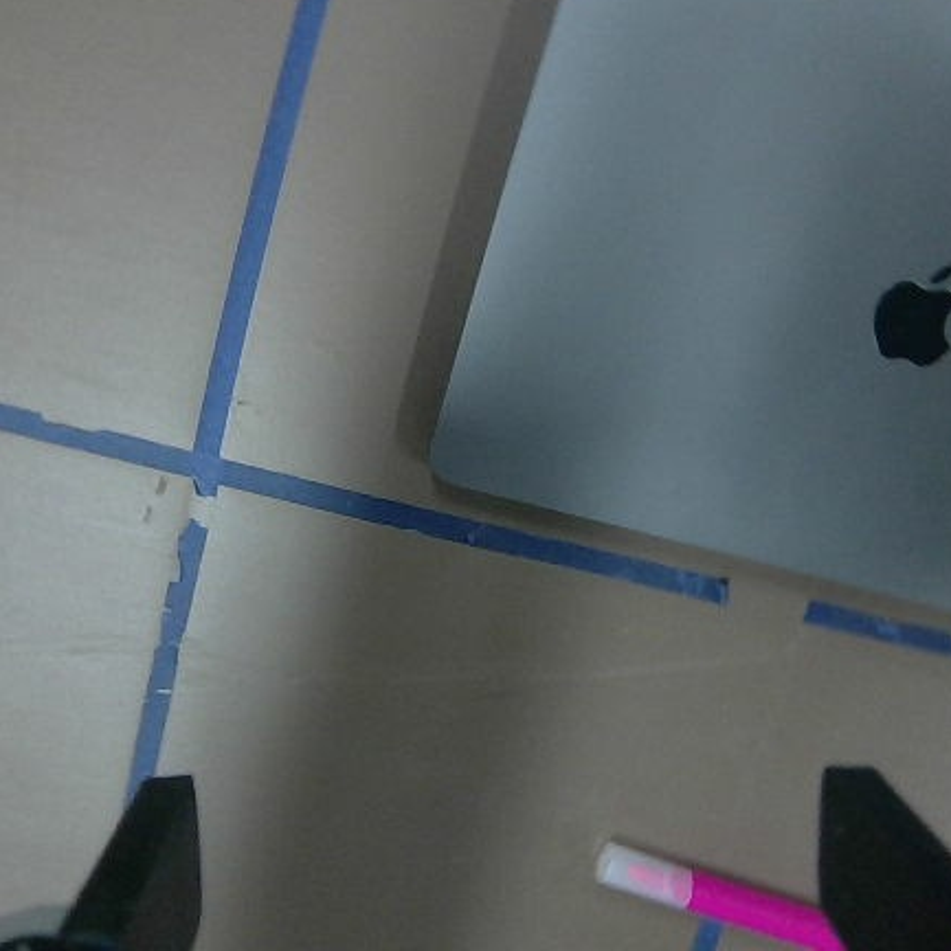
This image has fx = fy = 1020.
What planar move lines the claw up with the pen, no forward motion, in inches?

Shift 4.1in right and 6.2in down.

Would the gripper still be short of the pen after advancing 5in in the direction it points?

yes

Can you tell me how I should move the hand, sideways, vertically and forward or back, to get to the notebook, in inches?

4.9in right, 3.5in up and 8.5in forward.

